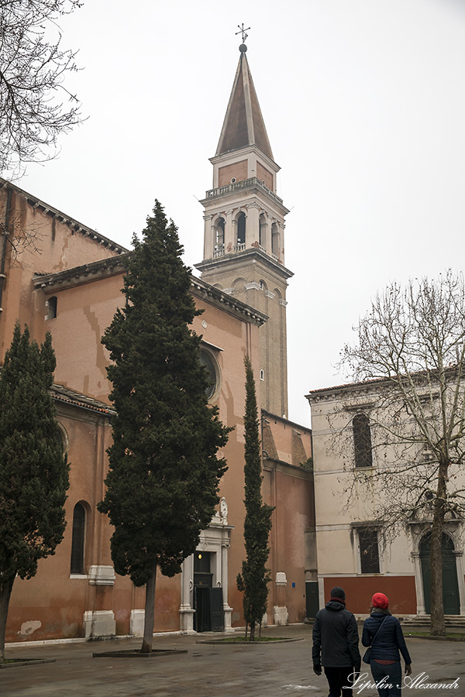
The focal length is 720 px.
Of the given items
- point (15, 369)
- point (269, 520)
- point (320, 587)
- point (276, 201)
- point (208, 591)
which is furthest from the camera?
point (276, 201)

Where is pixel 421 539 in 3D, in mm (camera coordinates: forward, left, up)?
(29625, -7833, -7897)

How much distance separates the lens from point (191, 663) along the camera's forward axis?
14031 millimetres

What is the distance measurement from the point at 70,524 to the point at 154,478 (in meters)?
6.21

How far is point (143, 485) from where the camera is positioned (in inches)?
623

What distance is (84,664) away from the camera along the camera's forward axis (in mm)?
14023

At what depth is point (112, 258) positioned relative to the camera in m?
24.6

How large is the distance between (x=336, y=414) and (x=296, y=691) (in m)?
23.0

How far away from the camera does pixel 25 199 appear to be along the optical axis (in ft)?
86.9

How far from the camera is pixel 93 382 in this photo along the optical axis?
24.1m

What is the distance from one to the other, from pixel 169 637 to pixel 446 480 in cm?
997

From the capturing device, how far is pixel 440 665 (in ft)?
44.0

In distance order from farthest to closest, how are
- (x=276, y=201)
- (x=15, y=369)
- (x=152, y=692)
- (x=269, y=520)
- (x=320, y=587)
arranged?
(x=276, y=201) → (x=320, y=587) → (x=269, y=520) → (x=15, y=369) → (x=152, y=692)

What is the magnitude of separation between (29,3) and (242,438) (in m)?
20.8

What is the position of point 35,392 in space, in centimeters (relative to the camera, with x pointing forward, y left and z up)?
(1455, 401, -89)

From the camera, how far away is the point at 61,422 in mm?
21094

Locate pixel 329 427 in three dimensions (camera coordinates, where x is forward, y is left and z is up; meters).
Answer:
(32.72, -4.44, -3.59)

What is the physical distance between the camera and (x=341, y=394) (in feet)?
108

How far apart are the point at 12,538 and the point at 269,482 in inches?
716

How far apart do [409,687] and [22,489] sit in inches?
304

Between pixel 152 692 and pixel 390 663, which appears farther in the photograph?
pixel 152 692

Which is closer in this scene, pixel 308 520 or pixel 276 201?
pixel 308 520

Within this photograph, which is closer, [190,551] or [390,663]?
[390,663]
